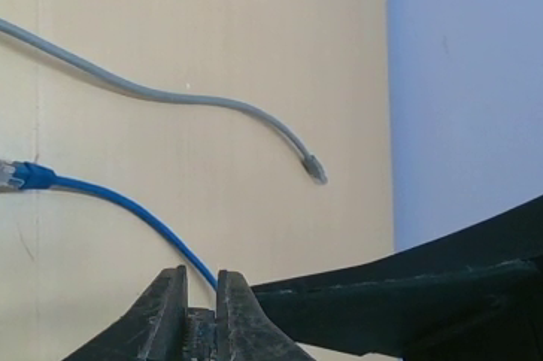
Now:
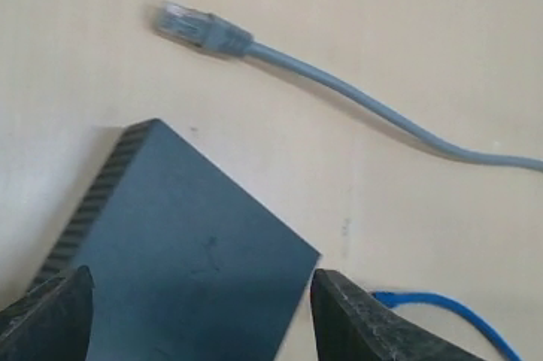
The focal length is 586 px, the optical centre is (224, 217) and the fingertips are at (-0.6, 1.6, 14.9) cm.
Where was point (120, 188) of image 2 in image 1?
out of view
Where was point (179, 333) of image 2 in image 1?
out of view
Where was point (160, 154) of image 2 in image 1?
out of view
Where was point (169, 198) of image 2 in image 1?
out of view
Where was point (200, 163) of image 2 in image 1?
out of view
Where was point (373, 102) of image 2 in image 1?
[50, 45]
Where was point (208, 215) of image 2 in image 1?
out of view
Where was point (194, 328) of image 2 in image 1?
out of view
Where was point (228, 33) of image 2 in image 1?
out of view
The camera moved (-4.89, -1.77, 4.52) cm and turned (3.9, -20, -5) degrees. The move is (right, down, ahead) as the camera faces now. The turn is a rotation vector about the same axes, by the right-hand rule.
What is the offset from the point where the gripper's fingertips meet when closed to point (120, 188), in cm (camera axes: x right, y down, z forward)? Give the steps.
Same point in image 1: out of view, so can't triangulate
Depth ~ 20.3 cm
Right of the camera = (x - centre x) * depth / focal length = (120 - 224) * 20.3 / 586 = -3.6 cm
Down from the camera = (y - centre y) * depth / focal length = (188 - 217) * 20.3 / 586 = -1.0 cm
From the fingertips = (right, down, depth) - fingertips = (-3.6, -1.0, 20.3) - (-0.6, 1.6, 14.9) = (-3.0, -2.6, 5.4) cm
If I closed now, would that point be between the fingertips? no
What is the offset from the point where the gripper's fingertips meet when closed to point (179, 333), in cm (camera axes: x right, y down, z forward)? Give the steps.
Same point in image 1: out of view, so can't triangulate
Depth ~ 21.8 cm
Right of the camera = (x - centre x) * depth / focal length = (179 - 224) * 21.8 / 586 = -1.7 cm
Down from the camera = (y - centre y) * depth / focal length = (333 - 217) * 21.8 / 586 = 4.3 cm
From the fingertips = (right, down, depth) - fingertips = (-1.7, 4.3, 21.8) - (-0.6, 1.6, 14.9) = (-1.1, 2.7, 6.9) cm
If I closed now, would that point be between the fingertips? no
